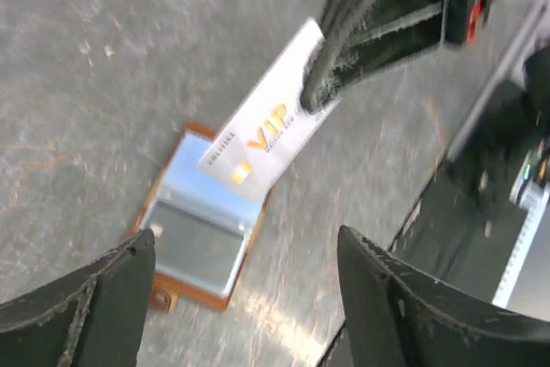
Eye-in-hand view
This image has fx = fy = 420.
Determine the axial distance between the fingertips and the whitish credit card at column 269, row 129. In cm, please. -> 7.3
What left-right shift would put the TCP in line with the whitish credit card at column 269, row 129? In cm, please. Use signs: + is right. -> +1.1
